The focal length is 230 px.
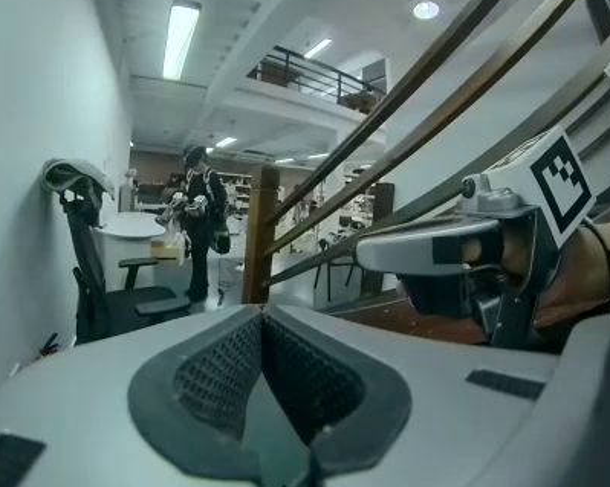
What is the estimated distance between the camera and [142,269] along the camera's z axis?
158.4cm

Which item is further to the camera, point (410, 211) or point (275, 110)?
point (275, 110)

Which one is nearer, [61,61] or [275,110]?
[61,61]

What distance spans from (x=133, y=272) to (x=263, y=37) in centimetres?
216.5

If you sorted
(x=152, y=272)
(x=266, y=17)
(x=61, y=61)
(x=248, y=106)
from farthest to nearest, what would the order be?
(x=248, y=106) > (x=152, y=272) > (x=266, y=17) > (x=61, y=61)

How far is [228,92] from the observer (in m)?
2.581

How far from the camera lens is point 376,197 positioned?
2381 millimetres

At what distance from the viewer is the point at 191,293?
220.8 cm

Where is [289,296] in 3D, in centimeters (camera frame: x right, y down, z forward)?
(-16.4, 61.1, 266.2)

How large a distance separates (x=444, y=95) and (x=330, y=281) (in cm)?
229.8

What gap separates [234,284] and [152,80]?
3.115 m

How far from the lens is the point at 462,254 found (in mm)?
152

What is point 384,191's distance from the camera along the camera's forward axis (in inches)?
92.88

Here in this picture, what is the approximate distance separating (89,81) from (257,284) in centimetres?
191.2

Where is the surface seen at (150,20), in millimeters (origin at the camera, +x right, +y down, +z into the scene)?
(-1334, -1983, 1167)

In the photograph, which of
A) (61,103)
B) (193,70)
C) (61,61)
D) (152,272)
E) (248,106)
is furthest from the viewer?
(248,106)

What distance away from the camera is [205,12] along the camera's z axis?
1248 mm

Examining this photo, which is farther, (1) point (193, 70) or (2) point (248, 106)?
(2) point (248, 106)

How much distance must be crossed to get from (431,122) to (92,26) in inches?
76.28

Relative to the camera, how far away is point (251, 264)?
1.649 m

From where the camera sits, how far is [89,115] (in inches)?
40.46

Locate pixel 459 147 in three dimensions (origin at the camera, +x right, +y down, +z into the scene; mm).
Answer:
(1382, -768, 1778)

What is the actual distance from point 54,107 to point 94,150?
0.846 m
